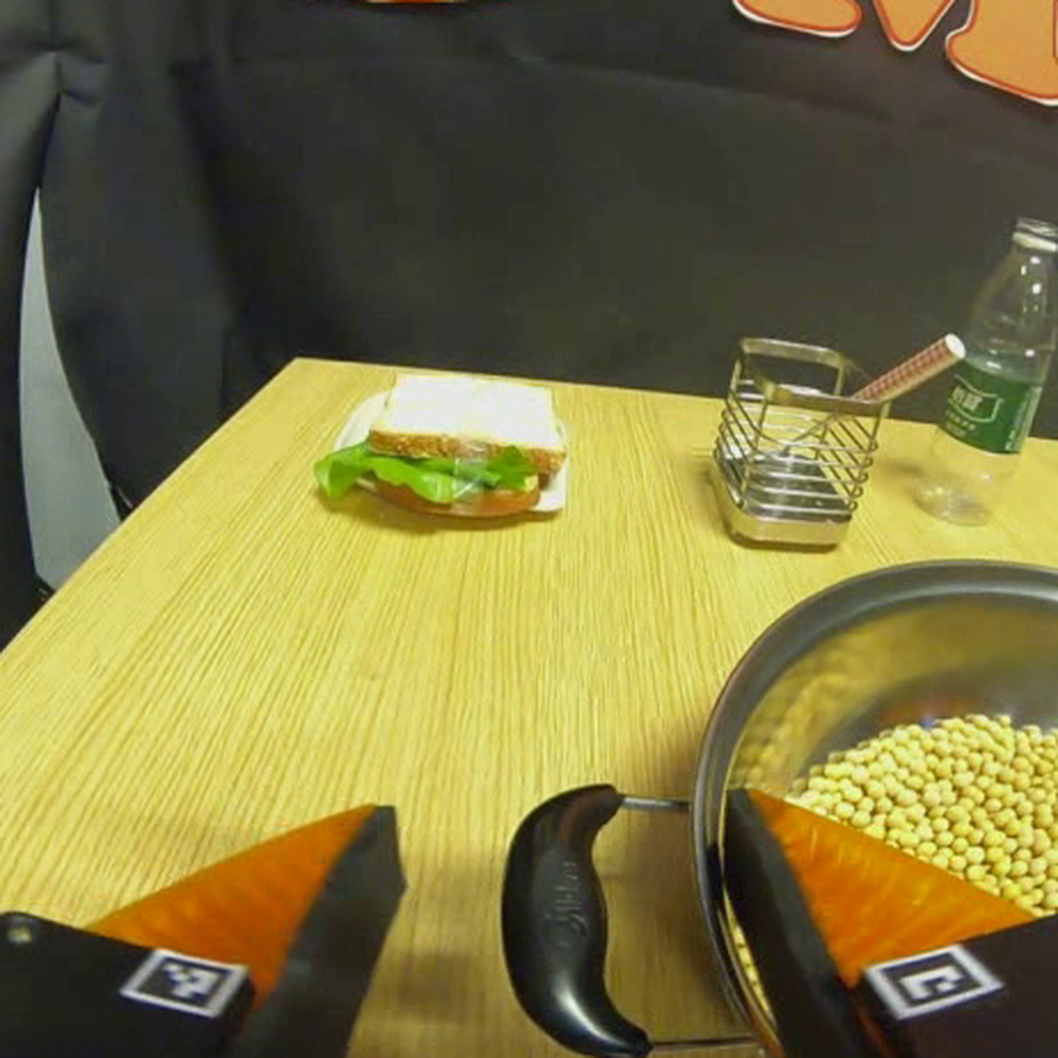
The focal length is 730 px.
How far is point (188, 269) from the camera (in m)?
0.662
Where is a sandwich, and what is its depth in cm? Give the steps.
Pixel: (459, 456)
Endpoints: (365, 437), (563, 455)
Size in the image = sqrt((563 - 365)^2 + (455 - 437)^2) = 199 px
Physical size: about 10.5 cm
Depth = focal length * physical size / size in the image = 730 * 10.5 / 199 = 38.5 cm
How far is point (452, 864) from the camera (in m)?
0.197
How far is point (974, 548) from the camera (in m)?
0.413
